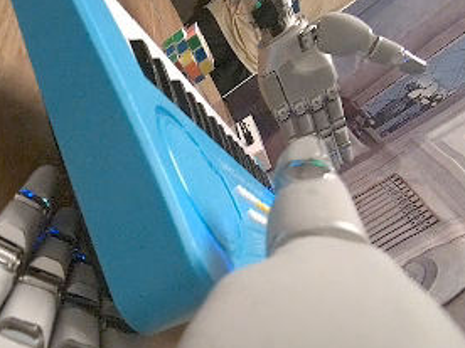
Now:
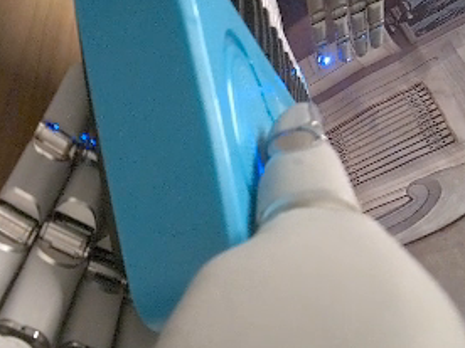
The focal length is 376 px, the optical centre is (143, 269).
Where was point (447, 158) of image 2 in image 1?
[435, 237]
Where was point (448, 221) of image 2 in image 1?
[452, 295]
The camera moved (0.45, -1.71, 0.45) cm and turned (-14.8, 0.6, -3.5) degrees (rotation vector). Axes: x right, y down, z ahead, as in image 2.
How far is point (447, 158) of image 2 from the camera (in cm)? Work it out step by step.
Match in image 1: (435, 237)
Lens distortion: small, but non-square pixels can throw off triangulation
Depth by eye ≈ 64.6 cm
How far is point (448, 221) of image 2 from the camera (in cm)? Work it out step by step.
Match in image 1: (452, 295)
Lens distortion: small
With the camera's turn undone = (452, 295) rotated by (14.8, -0.6, 3.5) degrees = (449, 216)
Disparity in y = 216 - 221 = -5 px, too small to triangulate
Depth by eye ≈ 61.9 cm
